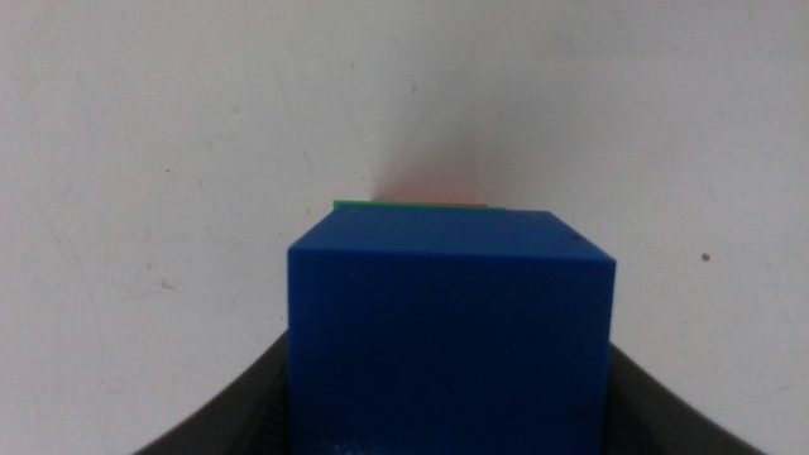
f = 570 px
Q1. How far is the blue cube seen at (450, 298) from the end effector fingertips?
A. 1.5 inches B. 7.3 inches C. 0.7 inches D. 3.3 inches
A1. C.

